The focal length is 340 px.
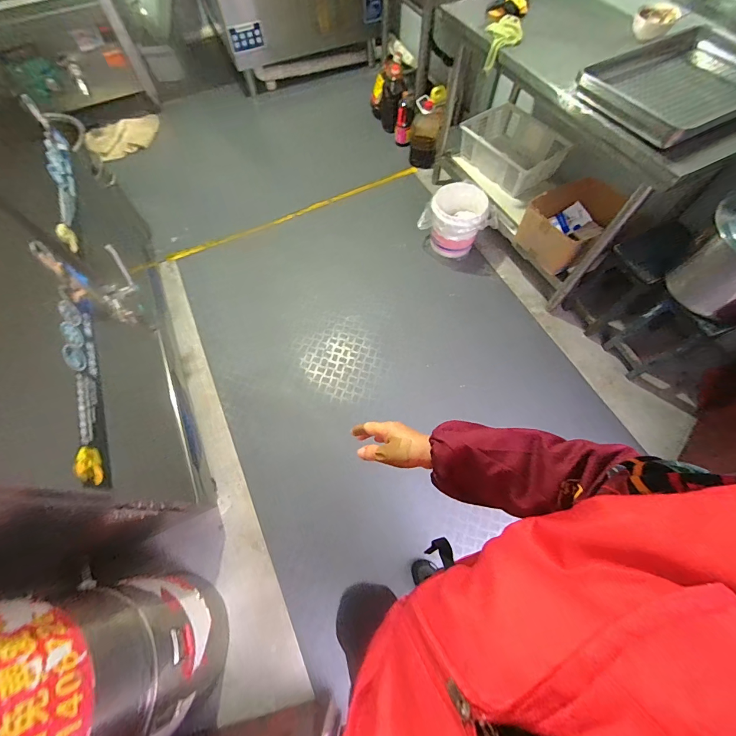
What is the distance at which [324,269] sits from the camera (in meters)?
1.793

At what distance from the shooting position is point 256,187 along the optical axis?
2184mm

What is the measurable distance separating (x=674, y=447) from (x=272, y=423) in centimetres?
162.1

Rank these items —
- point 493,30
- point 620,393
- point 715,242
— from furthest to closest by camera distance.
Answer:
point 620,393 > point 493,30 > point 715,242

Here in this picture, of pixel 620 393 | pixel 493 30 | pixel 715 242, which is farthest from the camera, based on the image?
pixel 620 393

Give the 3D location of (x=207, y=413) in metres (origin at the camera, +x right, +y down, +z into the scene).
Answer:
(-0.679, 0.193, 1.430)

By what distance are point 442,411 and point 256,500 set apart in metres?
0.871

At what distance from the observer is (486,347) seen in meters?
1.607

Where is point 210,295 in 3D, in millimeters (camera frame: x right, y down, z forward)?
(-779, -357, 1671)

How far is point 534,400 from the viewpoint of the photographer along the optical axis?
154.8 centimetres

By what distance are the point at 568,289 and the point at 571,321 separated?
0.199 metres

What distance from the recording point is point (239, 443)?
138.9 cm

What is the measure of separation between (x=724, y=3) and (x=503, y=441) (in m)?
1.767

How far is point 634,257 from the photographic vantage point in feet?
4.191

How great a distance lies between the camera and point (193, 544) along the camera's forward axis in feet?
3.884

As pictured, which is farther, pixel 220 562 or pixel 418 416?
pixel 418 416

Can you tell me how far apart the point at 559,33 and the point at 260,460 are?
2261 millimetres

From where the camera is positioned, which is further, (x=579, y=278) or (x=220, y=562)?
(x=579, y=278)

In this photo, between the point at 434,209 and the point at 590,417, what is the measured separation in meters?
1.161

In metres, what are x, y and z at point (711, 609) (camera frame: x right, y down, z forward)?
(0.149, 0.105, 0.147)

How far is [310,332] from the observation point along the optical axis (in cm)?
160.6

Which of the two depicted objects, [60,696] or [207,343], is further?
[207,343]

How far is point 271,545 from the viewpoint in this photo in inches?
48.94
